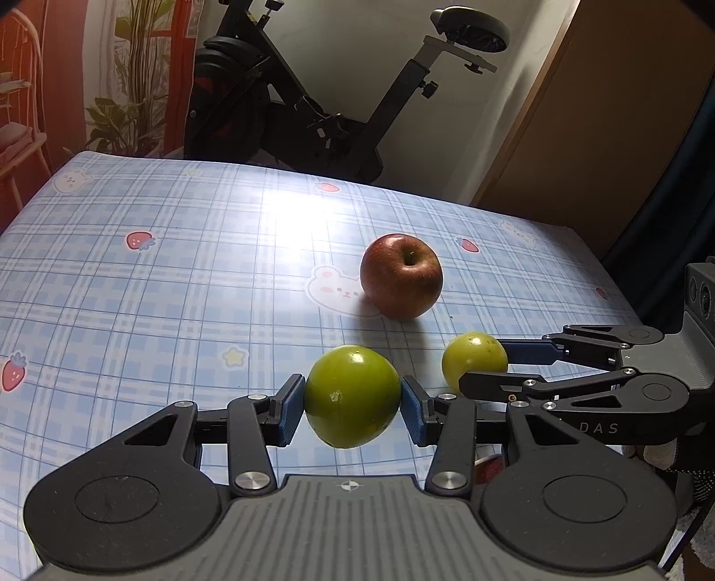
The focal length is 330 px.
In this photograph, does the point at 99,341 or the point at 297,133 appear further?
the point at 297,133

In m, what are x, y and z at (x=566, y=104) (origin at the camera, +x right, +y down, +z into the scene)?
(0.386, -0.352, 0.422)

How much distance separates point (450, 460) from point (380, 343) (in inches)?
7.42

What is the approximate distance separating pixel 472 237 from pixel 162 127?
909mm

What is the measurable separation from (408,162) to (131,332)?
4.012 ft

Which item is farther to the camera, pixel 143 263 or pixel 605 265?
pixel 605 265

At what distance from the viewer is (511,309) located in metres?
0.328

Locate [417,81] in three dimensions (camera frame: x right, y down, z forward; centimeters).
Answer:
(18.0, -59.1, 73.8)

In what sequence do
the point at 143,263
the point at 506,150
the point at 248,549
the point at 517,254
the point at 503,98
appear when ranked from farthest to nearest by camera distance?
the point at 503,98, the point at 506,150, the point at 517,254, the point at 143,263, the point at 248,549

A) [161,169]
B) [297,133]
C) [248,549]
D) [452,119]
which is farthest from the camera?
[452,119]

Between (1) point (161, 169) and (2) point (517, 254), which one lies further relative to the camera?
(2) point (517, 254)

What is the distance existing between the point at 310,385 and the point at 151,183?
31.3 cm

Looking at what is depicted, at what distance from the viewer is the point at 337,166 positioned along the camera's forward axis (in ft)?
3.179

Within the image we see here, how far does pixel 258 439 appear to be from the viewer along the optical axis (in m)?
0.077

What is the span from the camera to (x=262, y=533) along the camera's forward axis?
0.044 meters

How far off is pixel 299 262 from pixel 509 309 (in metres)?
0.221

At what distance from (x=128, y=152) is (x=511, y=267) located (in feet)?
3.040

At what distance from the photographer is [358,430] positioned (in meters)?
0.135

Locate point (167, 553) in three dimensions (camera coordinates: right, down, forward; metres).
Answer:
(-0.029, 0.040, 0.036)

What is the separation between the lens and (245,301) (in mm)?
244

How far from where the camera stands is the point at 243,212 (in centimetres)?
31.3

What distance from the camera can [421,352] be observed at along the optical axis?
0.847ft

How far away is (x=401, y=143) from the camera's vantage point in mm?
1168
